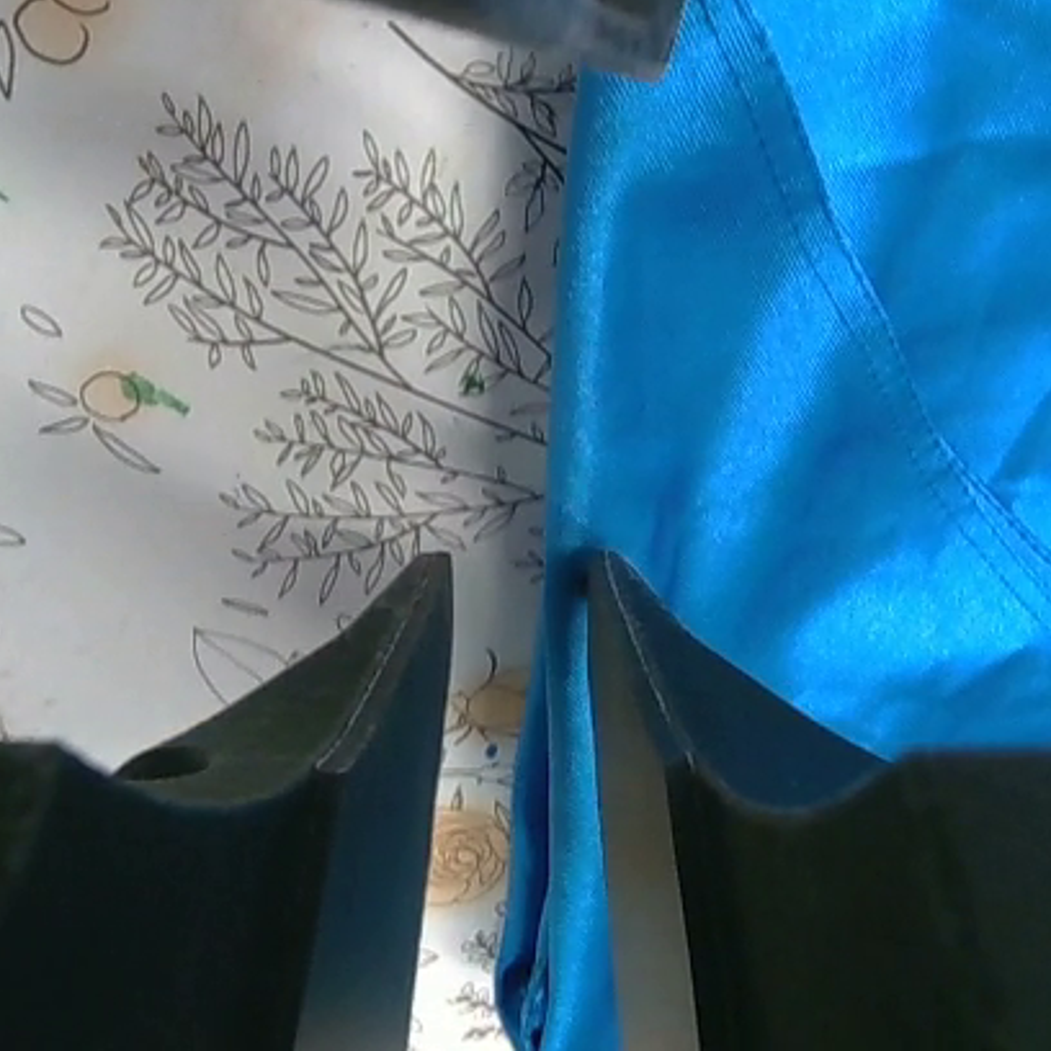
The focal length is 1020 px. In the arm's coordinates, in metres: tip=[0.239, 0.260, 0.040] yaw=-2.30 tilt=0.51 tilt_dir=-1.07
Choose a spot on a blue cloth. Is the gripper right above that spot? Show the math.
Blue cloth: at (951, 369)
Where the gripper would land: (490, 498)
Offset right in the picture ≈ 0.080 m
Offset up in the picture ≈ 0.020 m
Picture right, in the arm's axes = (cos(yaw), sin(yaw)) = (cos(-2.30), sin(-2.30)) = (-0.666, -0.746)
Picture up, in the arm's axes = (-sin(yaw), cos(yaw)) = (0.746, -0.666)
Move = offset right × picture right + offset up × picture up = 0.080 × (-0.666, -0.746) + 0.020 × (0.746, -0.666) = (-0.038, -0.073) m
Goal = tip + move = (0.239, 0.260) + (-0.038, -0.073) = (0.201, 0.187) m
Distance to move = √((-0.038)² + (-0.073)²) = 0.082 m
Lined up (within 0.02 m)? 0.082 ≥ 0.02, so no
